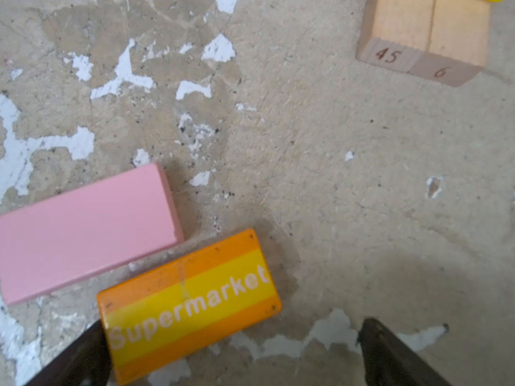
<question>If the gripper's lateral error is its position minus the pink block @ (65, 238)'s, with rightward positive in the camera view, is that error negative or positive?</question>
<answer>positive</answer>
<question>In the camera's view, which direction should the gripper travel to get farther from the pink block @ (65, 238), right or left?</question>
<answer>right</answer>
